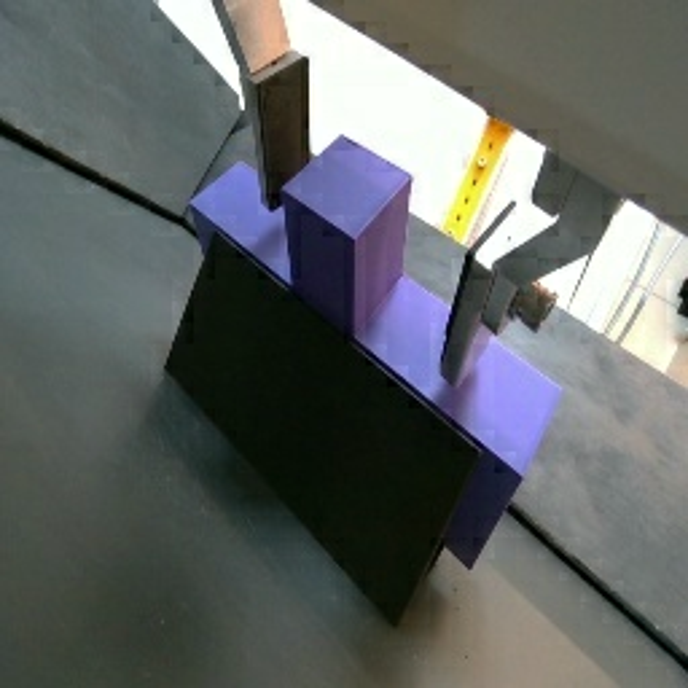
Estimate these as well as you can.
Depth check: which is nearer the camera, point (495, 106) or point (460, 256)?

point (495, 106)

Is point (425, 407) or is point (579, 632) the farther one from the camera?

point (579, 632)

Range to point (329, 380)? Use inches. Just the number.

5.7

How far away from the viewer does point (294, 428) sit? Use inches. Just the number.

5.9

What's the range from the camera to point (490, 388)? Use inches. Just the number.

5.3

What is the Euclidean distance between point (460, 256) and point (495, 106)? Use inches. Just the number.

16.6

